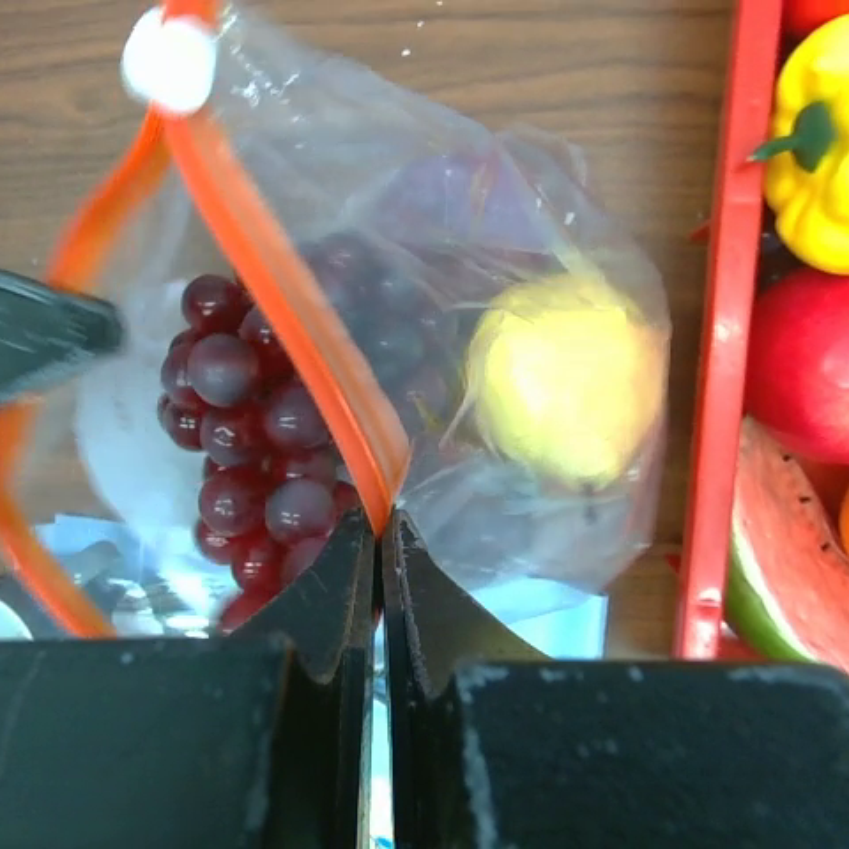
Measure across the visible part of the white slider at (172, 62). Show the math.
Physical span: about 1.7 cm
Edges: (125, 49), (215, 75)
Apparent span = sqrt((215 - 125)^2 + (75 - 49)^2) = 94 px
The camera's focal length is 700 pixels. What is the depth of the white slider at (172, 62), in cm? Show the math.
Depth = focal length * physical span / apparent span = 700 * 1.7 / 94 = 12.7 cm
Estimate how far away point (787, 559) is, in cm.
28.8
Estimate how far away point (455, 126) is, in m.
0.320
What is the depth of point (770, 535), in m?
0.288
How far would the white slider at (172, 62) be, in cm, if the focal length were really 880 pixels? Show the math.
Depth = focal length * physical span / apparent span = 880 * 1.7 / 94 = 15.9 cm
